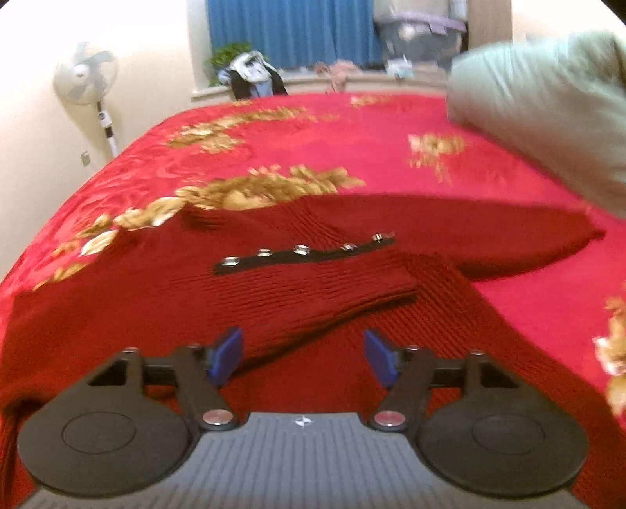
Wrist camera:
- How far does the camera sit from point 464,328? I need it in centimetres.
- 19.5 centimetres
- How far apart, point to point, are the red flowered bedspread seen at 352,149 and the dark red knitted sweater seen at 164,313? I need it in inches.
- 18.7 inches
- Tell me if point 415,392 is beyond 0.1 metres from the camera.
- no
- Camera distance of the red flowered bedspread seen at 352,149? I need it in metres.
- 0.548 metres
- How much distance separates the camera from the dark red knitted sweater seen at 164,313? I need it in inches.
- 8.6 inches
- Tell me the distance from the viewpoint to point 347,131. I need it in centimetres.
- 65.8 centimetres
